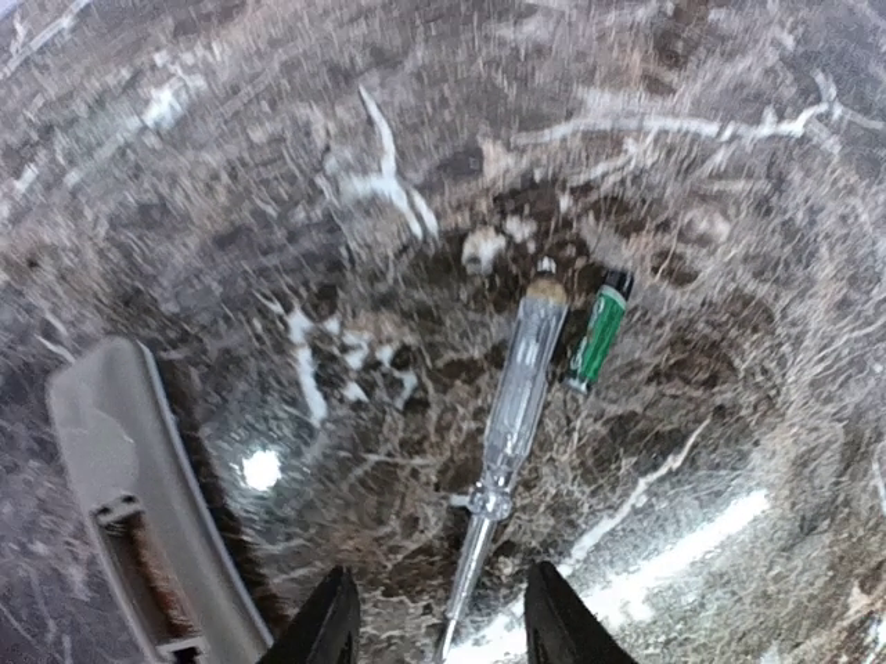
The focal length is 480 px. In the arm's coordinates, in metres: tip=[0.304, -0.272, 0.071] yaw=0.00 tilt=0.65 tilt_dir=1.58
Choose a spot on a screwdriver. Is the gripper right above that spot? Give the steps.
Screwdriver: pixel (517, 400)
Where the gripper would land: (442, 540)
Error right in the picture ~ 0.024 m
Error up in the picture ~ 0.045 m
Picture right, in the arm's axes = (cos(yaw), sin(yaw)) = (cos(0.00), sin(0.00)) = (1.000, 0.000)
Picture up, in the arm's axes = (-sin(yaw), cos(yaw)) = (0.000, 1.000)
Move = error right * picture right + error up * picture up = 0.024 * (1.000, 0.000) + 0.045 * (0.000, 1.000) = (0.024, 0.045) m
Target = tip + move = (0.304, -0.272) + (0.024, 0.045) = (0.328, -0.227) m
Length of the move = sqrt(0.024**2 + 0.045**2) = 0.051 m
Lined up (within 0.02 m)? 0.051 >= 0.02, so no
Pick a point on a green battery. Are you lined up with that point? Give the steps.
Green battery: pixel (598, 331)
Where the gripper would land: (442, 540)
Error right in the picture ~ 0.049 m
Error up in the picture ~ 0.065 m
Picture right, in the arm's axes = (cos(yaw), sin(yaw)) = (cos(0.00), sin(0.00)) = (1.000, 0.000)
Picture up, in the arm's axes = (-sin(yaw), cos(yaw)) = (0.000, 1.000)
Move = error right * picture right + error up * picture up = 0.049 * (1.000, 0.000) + 0.065 * (0.000, 1.000) = (0.049, 0.065) m
Target = tip + move = (0.304, -0.272) + (0.049, 0.065) = (0.353, -0.207) m
Length of the move = sqrt(0.049**2 + 0.065**2) = 0.081 m
Lined up (within 0.02 m)? 0.081 >= 0.02, so no
